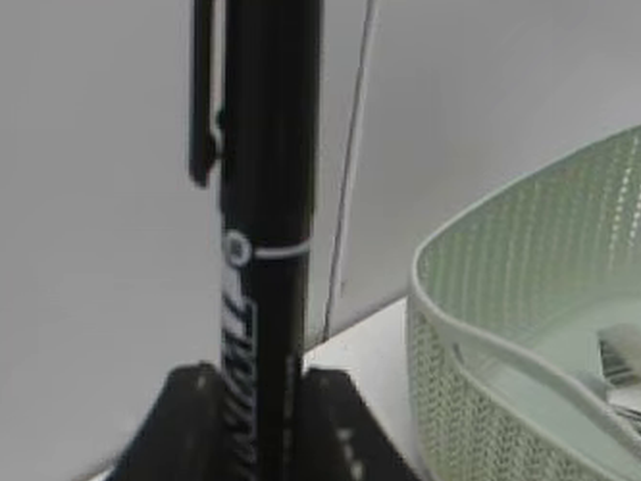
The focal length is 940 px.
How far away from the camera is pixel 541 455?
12.32 inches

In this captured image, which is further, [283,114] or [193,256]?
[193,256]

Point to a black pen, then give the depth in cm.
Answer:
(266, 145), 8.8 cm

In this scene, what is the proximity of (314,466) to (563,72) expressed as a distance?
44.2 centimetres

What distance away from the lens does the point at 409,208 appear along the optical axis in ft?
1.499

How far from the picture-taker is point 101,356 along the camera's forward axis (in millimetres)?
345

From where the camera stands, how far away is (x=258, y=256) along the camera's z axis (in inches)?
3.69

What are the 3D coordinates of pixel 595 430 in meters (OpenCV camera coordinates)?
(0.085, 0.058, 0.309)

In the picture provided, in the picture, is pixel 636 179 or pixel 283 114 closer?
pixel 283 114

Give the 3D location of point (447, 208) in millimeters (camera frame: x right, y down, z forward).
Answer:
(63, -16, 483)

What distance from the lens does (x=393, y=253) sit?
1.527 ft

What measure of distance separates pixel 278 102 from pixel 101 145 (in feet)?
0.728

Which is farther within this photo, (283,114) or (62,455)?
(62,455)

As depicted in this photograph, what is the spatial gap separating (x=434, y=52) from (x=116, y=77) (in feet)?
0.549

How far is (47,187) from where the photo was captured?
289 millimetres

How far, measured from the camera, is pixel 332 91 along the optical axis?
1.216 feet

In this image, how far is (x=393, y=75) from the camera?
39.7cm

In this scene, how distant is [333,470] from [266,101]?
0.119ft
